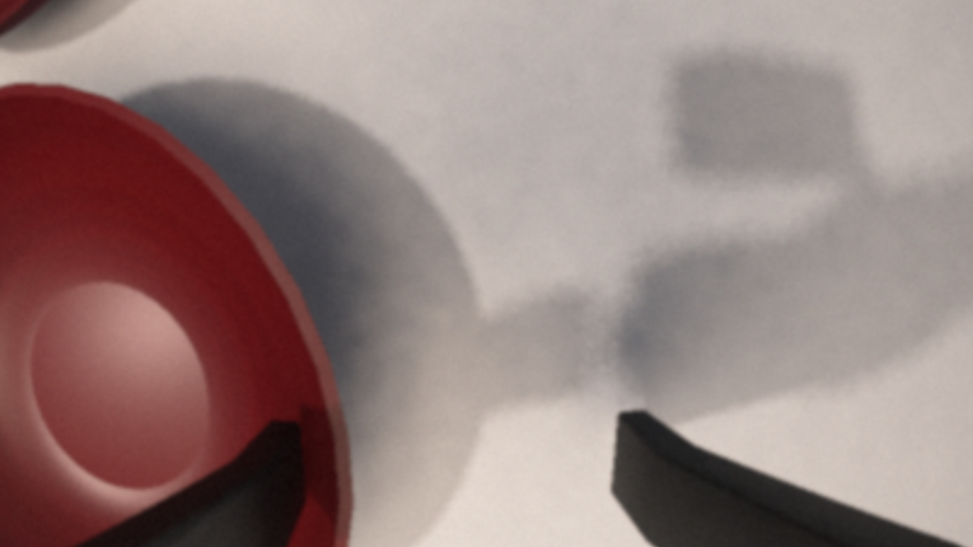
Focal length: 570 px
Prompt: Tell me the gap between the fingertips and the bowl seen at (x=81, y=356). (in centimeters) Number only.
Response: 12.9

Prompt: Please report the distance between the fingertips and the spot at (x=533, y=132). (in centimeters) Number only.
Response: 9.5

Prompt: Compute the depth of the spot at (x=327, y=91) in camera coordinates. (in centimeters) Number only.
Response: 16.7

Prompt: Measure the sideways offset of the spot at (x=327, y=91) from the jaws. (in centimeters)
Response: 3.8 to the left

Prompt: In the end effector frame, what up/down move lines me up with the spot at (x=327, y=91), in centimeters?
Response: 9.9 up

